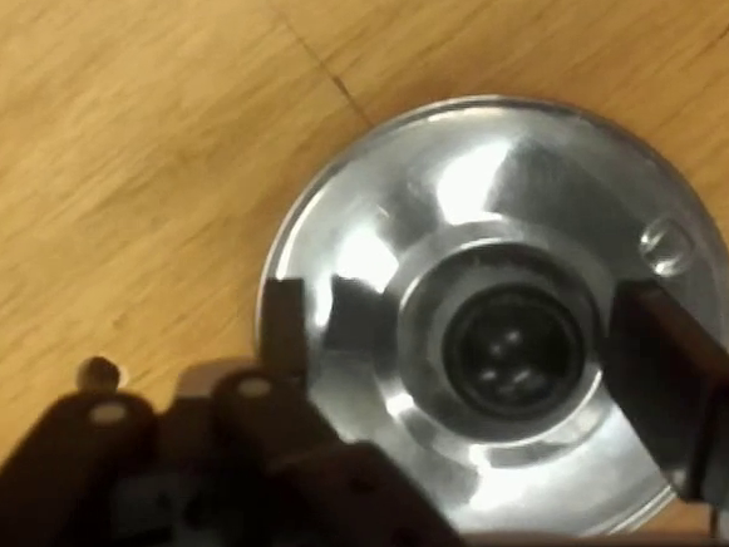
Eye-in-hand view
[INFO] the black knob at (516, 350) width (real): 2.4 centimetres
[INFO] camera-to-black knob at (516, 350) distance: 17.3 centimetres
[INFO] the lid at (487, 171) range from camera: 17.9 centimetres
